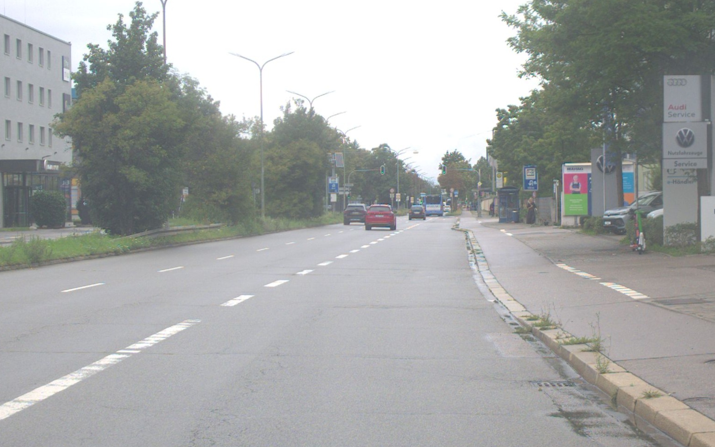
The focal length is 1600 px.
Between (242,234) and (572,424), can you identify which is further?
(242,234)

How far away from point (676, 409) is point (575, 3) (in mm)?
31716

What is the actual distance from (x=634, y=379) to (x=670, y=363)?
1154 millimetres

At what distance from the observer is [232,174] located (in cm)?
7411

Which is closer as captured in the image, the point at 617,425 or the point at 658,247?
the point at 617,425

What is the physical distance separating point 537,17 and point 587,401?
38244mm

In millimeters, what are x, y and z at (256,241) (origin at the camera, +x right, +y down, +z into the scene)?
(-4703, 850, 74611)

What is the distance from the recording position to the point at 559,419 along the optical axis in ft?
42.8

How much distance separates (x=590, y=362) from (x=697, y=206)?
30.8 m

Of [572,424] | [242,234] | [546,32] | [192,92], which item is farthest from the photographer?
[242,234]

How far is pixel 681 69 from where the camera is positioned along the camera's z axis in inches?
1727

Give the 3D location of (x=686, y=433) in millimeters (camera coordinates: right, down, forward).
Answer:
(2283, 1449, 11124)

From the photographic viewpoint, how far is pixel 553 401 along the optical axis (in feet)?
48.0

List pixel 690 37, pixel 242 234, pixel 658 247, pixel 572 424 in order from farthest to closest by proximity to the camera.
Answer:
pixel 242 234 → pixel 658 247 → pixel 690 37 → pixel 572 424

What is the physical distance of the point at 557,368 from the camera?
16961 millimetres

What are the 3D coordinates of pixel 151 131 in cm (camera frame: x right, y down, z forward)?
(-671, -296, 5199)

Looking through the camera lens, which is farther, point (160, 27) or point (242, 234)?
point (242, 234)

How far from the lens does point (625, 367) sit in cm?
1586

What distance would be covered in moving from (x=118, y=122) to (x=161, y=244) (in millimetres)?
5004

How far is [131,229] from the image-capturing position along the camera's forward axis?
182 ft

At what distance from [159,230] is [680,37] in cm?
2241

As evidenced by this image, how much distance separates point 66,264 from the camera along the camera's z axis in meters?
40.3

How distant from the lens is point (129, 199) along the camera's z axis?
2137 inches
